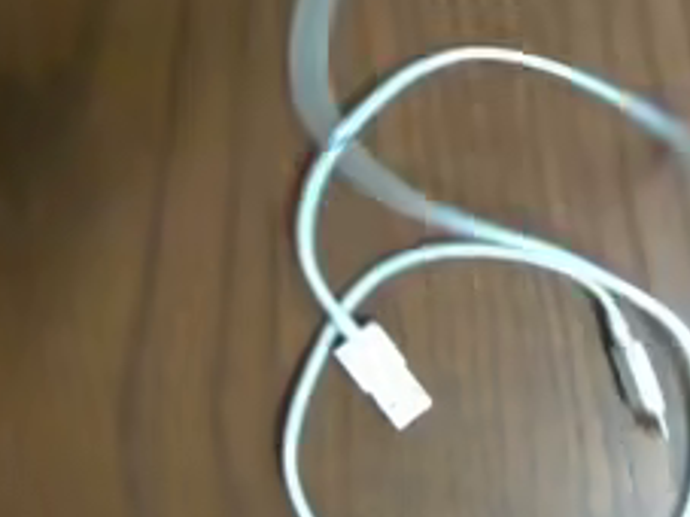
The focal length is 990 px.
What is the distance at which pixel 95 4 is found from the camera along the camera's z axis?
0.877ft

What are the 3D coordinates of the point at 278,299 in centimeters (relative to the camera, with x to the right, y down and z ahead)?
(-1.8, 1.1, 26.8)

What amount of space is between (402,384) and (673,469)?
0.243 feet

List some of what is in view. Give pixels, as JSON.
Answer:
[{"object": "white cable", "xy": [390, 387]}]

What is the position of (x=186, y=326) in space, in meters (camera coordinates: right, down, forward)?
(-0.043, 0.018, 0.270)

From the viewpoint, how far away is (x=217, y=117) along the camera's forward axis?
26.7 centimetres

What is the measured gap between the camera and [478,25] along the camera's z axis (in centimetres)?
26.1

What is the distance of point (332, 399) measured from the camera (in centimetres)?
26.8

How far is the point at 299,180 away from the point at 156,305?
2.04 inches

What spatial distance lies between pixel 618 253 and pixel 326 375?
8.4 centimetres

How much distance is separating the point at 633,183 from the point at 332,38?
89mm

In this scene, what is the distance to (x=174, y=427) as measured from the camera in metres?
0.271

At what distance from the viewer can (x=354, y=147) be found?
0.868ft

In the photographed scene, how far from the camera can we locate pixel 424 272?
0.870 feet

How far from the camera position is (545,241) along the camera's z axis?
0.263 meters
